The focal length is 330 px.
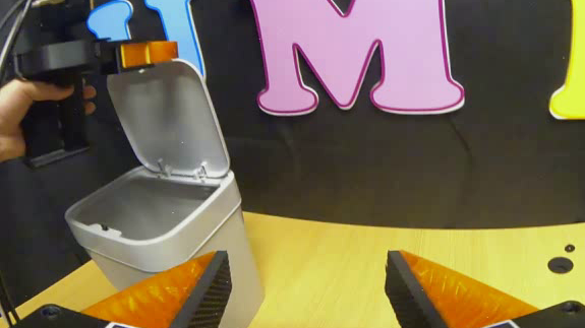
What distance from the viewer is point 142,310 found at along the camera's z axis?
9.5 centimetres

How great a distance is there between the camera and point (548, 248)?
499mm

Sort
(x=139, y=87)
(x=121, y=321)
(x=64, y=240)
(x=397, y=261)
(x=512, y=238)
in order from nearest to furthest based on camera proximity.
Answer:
(x=121, y=321), (x=397, y=261), (x=139, y=87), (x=512, y=238), (x=64, y=240)

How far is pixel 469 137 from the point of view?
1.632 feet

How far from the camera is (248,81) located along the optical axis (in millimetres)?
572

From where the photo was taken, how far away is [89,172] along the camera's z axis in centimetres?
81.6

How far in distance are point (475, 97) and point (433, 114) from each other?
3.11 inches

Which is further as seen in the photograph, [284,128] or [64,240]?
[64,240]

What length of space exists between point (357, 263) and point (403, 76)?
404 mm

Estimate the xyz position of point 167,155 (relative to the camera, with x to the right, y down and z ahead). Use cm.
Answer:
(-19.2, -1.0, 47.1)

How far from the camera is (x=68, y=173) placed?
79.6 cm

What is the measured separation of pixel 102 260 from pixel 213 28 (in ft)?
1.570

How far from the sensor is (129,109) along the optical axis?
17.64 inches

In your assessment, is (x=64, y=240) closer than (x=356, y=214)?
No

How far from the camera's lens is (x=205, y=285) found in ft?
0.383

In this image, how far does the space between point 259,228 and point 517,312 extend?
2.267 feet

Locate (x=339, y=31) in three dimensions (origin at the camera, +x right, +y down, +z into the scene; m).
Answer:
(0.075, -0.237, 0.469)

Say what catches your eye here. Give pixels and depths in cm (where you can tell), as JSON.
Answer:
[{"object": "bin", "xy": [171, 227]}, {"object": "worktop", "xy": [374, 319], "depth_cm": 47.0}]
